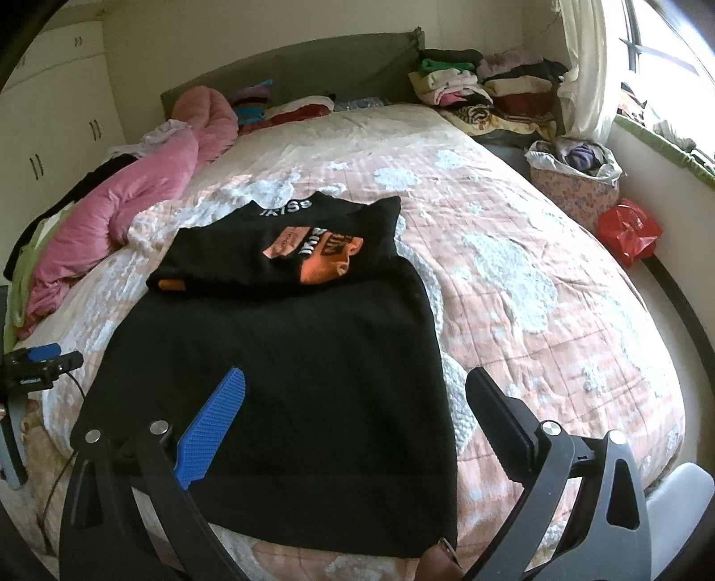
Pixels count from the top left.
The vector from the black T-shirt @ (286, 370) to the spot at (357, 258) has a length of 148 mm.
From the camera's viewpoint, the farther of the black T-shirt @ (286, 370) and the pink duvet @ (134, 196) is the pink duvet.
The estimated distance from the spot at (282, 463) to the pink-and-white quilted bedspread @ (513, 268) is 313 mm.
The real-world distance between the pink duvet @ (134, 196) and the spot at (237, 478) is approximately 823 mm.
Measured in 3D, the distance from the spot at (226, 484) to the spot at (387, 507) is 125 mm.
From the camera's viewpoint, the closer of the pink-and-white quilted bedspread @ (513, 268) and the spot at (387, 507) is the spot at (387, 507).
